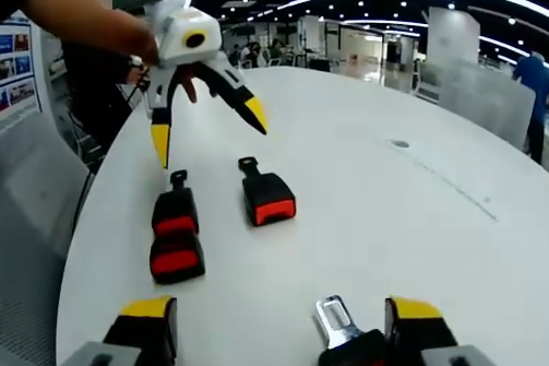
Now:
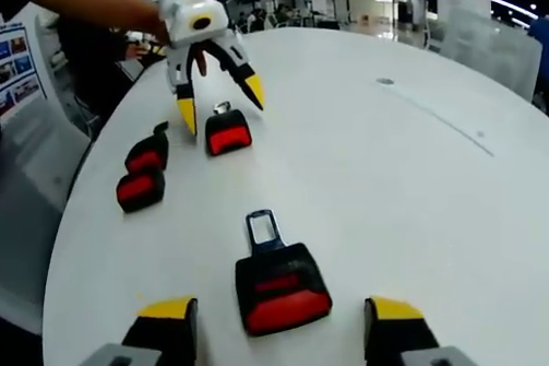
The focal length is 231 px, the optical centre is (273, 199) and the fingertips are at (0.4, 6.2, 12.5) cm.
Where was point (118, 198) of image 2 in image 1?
[151, 269]
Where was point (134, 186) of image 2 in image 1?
[174, 259]
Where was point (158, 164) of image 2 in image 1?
[192, 228]
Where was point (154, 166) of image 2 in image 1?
[189, 232]
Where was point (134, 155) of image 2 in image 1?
[162, 214]
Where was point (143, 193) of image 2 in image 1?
[185, 269]
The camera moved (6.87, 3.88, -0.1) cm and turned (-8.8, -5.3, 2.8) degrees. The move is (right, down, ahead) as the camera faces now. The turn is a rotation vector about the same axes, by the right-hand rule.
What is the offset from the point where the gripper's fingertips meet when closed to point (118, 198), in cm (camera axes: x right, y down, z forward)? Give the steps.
In image 1: (151, 269)
Lens distortion: too large to triangulate
Depth by eye ~ 19.5 cm
Right of the camera ~ -15.6 cm
Down from the camera ~ -0.1 cm
From the fingertips = (right, down, depth) - fingertips = (-15.6, -0.1, 19.5) - (0.4, 6.2, 12.5) = (-16.0, -6.3, 7.0) cm
Is that point where the fingertips would close? no
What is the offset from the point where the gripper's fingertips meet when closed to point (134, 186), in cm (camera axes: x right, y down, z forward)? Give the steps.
In image 1: (174, 259)
Lens distortion: too large to triangulate
Depth by eye ~ 19.8 cm
Right of the camera ~ -13.6 cm
Down from the camera ~ -1.3 cm
From the fingertips = (right, down, depth) - fingertips = (-13.6, -1.3, 19.8) - (0.4, 6.2, 12.5) = (-14.0, -7.5, 7.3) cm
Is that point where the fingertips would close? no
